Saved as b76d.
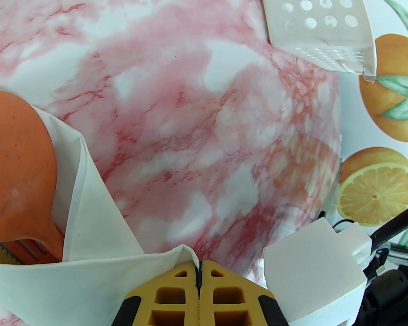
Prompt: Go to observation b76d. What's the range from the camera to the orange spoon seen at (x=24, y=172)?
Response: That's 4.8 centimeters.

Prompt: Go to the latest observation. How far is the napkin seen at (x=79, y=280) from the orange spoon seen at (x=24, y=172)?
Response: My estimate is 4.5 centimeters.

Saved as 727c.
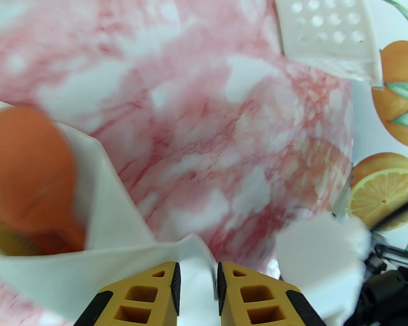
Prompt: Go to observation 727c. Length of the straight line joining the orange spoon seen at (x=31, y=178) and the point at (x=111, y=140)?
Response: 3.8 centimeters or so.

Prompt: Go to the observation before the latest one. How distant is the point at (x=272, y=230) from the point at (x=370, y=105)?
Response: The distance is about 44.2 centimeters.

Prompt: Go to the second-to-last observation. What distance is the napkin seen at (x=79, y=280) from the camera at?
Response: Somewhere near 6.3 centimeters.

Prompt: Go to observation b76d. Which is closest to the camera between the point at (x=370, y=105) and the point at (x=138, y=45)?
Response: Going with the point at (x=138, y=45).

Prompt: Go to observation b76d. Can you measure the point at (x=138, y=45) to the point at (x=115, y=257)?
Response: Around 8.5 centimeters, point to point.

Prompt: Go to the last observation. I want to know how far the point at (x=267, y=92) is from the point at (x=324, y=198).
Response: I get 24.5 centimeters.

